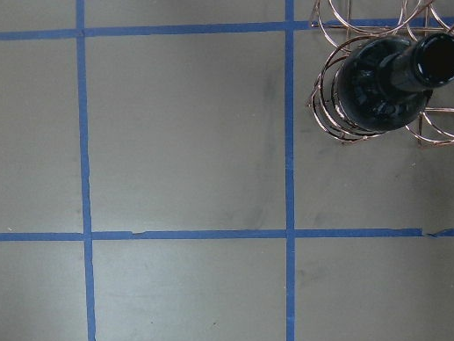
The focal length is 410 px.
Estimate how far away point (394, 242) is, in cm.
47.6
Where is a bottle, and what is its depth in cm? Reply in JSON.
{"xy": [386, 79], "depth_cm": 27.2}
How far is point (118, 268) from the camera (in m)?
0.49
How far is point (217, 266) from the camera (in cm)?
48.7
